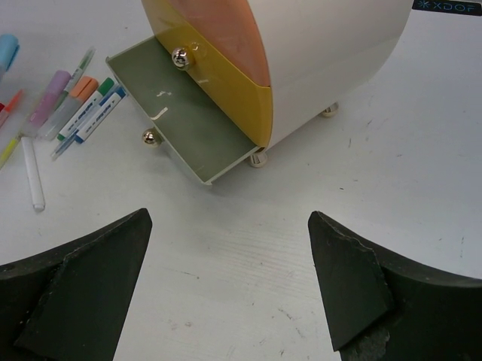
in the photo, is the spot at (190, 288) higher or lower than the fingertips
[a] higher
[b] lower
[b]

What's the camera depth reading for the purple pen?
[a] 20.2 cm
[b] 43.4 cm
[b]

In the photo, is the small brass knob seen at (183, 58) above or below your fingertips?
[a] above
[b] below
[a]

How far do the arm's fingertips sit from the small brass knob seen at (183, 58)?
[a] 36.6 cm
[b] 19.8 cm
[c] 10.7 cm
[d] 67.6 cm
[b]

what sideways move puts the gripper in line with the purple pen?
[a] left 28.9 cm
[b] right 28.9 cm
[a]

